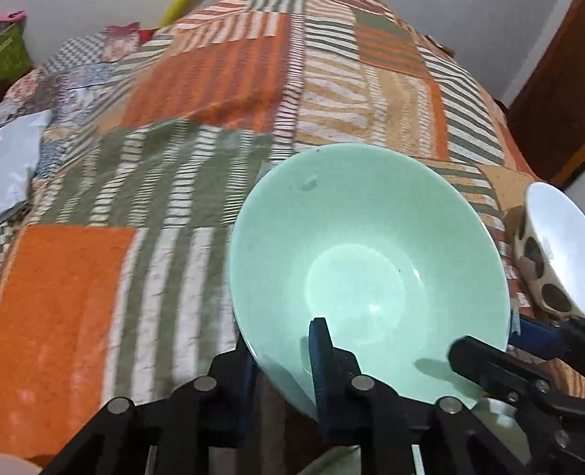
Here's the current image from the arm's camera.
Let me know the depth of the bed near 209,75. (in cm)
Looking through the camera, the bed near 209,75 is about 27.0 cm away.
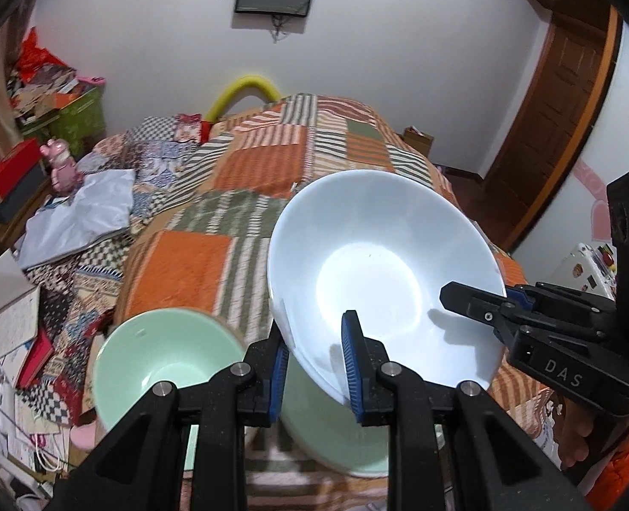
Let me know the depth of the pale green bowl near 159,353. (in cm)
Looking through the camera, the pale green bowl near 159,353 is about 20.9 cm away.
